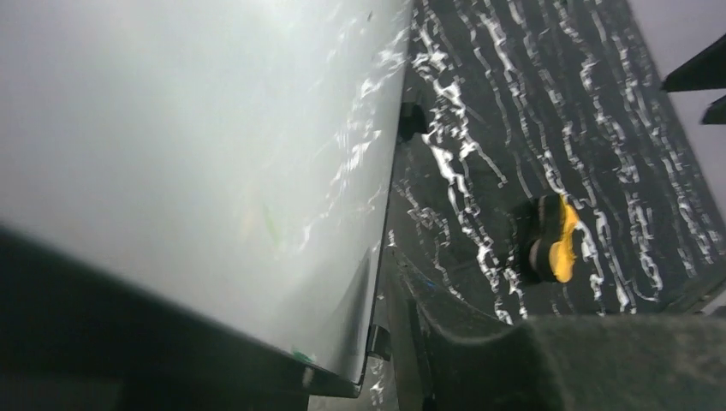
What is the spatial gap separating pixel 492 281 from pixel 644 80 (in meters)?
0.485

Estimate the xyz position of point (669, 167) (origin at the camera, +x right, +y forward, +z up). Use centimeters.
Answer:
(42.7, 49.8, 5.7)

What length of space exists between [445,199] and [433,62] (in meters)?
0.121

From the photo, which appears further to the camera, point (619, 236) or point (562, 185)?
point (619, 236)

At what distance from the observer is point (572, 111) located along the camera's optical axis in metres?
0.406

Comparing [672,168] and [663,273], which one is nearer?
[663,273]

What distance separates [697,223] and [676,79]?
29.6 centimetres

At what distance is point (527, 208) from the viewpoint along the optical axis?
31.9 centimetres

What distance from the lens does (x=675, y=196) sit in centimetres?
48.2

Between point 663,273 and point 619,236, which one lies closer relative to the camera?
point 619,236

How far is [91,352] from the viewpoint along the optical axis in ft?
0.107

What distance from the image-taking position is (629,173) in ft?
1.425

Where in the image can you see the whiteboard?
[197,154]

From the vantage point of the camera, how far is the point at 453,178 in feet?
0.929

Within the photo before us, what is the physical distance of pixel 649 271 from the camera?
395mm

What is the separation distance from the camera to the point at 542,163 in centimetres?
34.8

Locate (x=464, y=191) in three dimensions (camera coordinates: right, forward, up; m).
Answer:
(0.083, 0.285, 0.014)

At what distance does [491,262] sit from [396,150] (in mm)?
111
